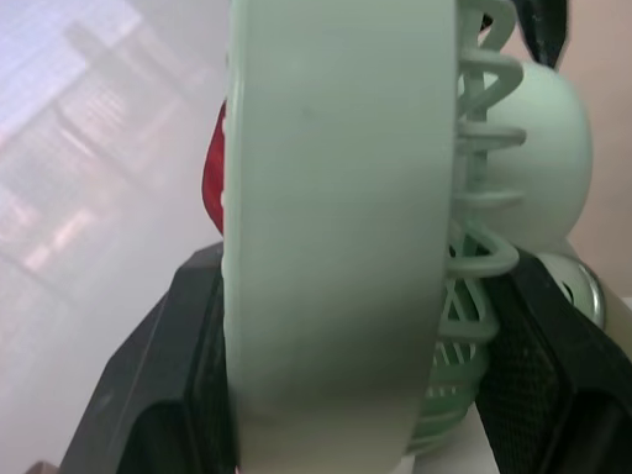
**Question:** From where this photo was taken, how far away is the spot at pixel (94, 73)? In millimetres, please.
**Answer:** 829

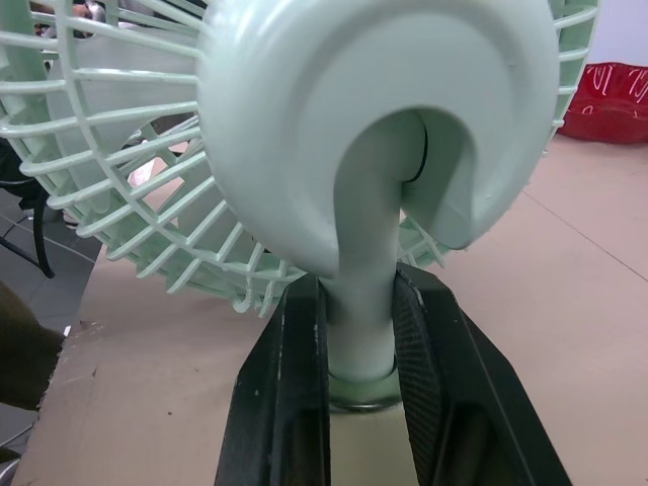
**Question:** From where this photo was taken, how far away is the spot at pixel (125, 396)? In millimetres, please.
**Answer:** 215

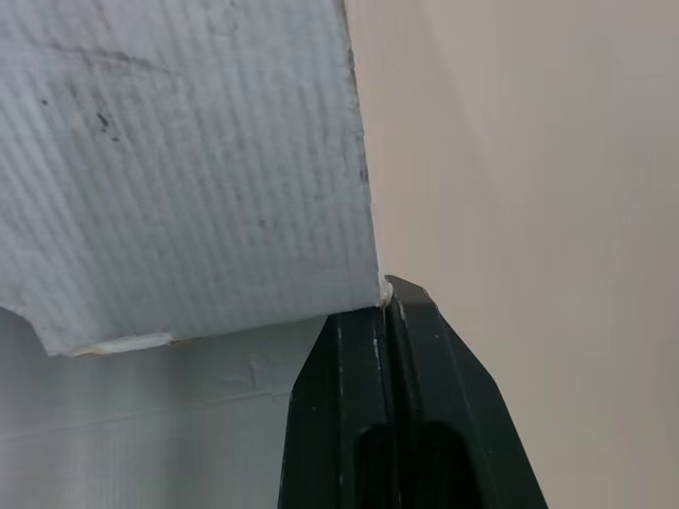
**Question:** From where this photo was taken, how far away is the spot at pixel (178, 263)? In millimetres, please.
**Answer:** 60

